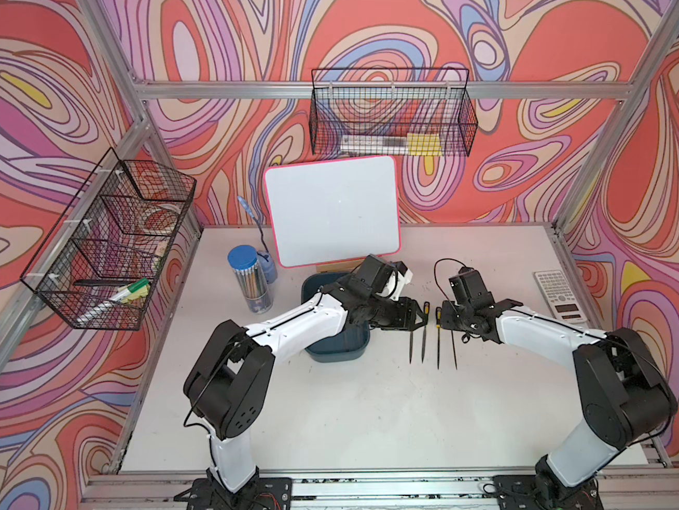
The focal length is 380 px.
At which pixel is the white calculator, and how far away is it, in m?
(554, 285), 1.064 m
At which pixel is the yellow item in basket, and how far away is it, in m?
(415, 141), 0.923 m
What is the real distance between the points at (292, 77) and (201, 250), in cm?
59.4
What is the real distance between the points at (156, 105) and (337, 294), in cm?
70.6
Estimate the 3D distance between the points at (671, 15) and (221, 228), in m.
1.261
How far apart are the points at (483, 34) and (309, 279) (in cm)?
70.8
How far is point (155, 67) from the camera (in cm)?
88.3
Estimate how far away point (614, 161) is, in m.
1.004
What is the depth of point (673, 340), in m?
0.820
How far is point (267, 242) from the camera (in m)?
1.031
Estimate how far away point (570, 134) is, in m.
1.028
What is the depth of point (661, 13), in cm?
80.0
